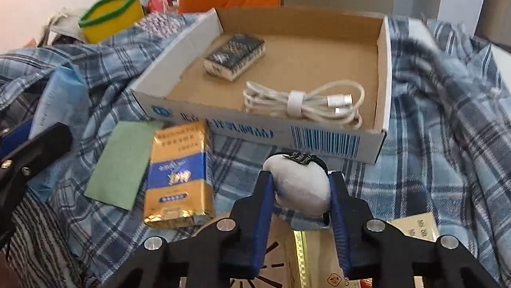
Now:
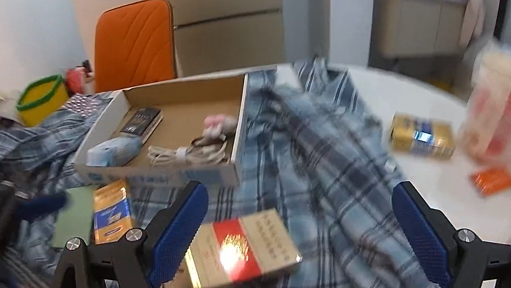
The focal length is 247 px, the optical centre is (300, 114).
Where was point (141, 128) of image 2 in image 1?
[234, 59]
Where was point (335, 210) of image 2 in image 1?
[492, 223]
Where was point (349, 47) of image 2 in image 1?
[458, 21]
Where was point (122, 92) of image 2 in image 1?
[215, 11]
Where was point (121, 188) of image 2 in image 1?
[197, 134]
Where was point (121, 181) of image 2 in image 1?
[198, 123]
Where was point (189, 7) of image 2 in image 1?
out of view
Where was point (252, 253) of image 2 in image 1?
hidden
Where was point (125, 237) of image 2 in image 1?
on the gripper
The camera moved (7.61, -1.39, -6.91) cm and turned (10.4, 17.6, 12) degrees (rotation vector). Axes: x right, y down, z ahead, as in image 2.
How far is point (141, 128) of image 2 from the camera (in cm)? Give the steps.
In image 1: (234, 59)
Lens distortion: too large to triangulate
Depth ≈ 29.9 cm
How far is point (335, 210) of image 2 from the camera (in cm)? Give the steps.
In image 1: (492, 223)
Lens distortion: too large to triangulate
Depth ≈ 21.2 cm
